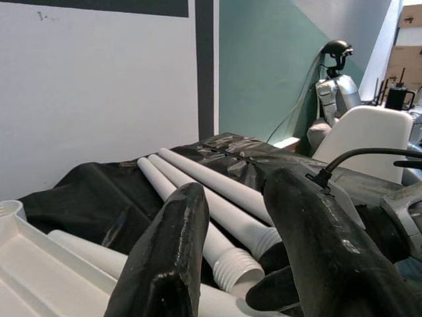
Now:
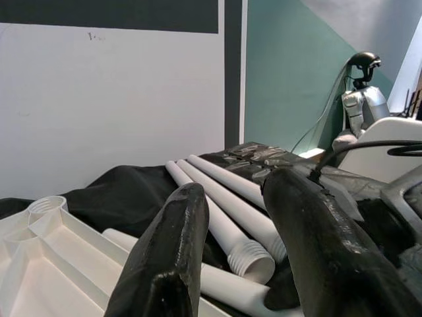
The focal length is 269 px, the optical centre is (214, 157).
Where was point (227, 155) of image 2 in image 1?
[201, 147]
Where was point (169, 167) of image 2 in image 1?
[142, 164]
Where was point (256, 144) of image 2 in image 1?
[231, 135]
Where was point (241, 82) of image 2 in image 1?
[214, 71]
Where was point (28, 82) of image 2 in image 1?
out of view
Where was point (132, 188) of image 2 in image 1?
[97, 188]
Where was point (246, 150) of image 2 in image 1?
[221, 142]
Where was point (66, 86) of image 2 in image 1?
[14, 76]
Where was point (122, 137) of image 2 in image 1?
[85, 133]
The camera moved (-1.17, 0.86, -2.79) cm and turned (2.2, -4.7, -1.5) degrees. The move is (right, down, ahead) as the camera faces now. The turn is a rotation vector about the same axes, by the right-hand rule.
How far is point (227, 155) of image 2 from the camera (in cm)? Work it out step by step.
Same point in image 1: (201, 147)
Lens distortion: small
Without the rotation = (201, 147) rotated by (-2.2, 4.7, 1.5) degrees = (223, 157)
Parallax in x = 223 - 227 = -4 px, too small to triangulate
Depth by eye ~ 69.0 cm
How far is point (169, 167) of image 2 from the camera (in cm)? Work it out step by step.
Same point in image 1: (142, 164)
Lens distortion: small
Without the rotation = (142, 164) rotated by (-2.2, 4.7, 1.5) degrees = (165, 173)
Parallax in y = 173 - 167 = 6 px, too small to triangulate
Depth by eye ~ 57.5 cm
